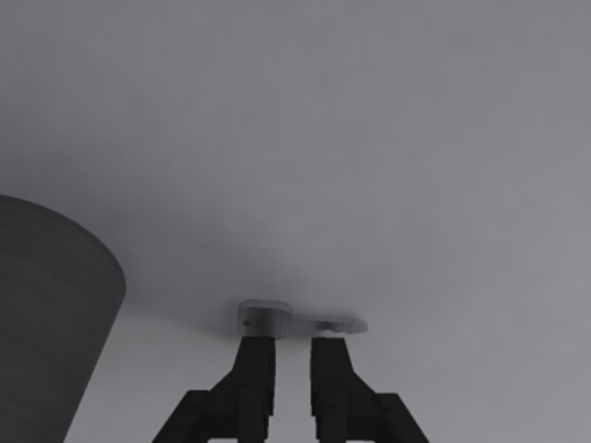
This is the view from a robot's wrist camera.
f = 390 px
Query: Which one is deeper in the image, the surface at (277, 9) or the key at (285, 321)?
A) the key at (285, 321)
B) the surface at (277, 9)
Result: A)
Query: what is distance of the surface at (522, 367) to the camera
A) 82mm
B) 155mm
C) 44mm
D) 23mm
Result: B)
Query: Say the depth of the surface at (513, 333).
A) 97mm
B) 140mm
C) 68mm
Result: B)
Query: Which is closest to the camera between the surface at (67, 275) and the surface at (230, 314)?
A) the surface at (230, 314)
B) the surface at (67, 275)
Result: B)
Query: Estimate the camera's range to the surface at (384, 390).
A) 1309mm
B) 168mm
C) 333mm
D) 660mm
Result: B)
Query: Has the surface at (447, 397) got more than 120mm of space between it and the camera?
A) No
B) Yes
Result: B)
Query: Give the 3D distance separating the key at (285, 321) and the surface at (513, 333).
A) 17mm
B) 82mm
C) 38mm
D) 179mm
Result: B)
